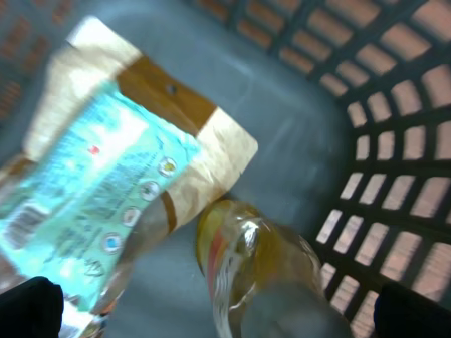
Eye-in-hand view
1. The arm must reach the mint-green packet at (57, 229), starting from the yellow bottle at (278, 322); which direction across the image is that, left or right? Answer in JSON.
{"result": "left"}
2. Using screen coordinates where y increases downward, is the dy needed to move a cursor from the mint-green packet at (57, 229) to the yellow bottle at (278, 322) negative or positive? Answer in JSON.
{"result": "positive"}
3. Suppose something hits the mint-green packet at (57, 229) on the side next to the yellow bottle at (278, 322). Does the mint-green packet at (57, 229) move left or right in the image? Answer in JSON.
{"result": "left"}
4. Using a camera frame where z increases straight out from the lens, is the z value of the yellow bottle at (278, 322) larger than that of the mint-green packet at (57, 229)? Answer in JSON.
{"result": "no"}
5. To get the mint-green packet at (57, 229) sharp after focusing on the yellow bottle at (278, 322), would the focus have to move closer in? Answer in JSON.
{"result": "no"}
